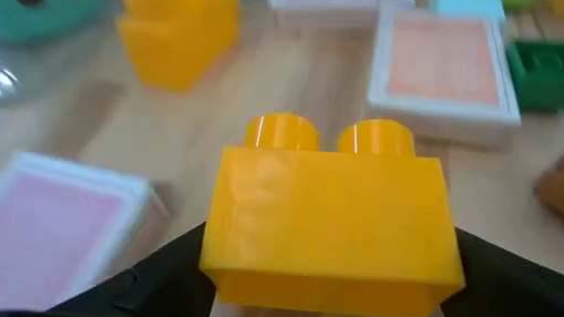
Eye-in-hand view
Which of the pink-backed card deck at (315, 0) or the green brick at (551, 70) could be slid left, as the camera sees it, without getting any closer to the other?
the pink-backed card deck
Approaching the green brick at (551, 70) to sweep it over to the yellow two-stud brick at (329, 241): come at it from the right or left, in camera terms?
right
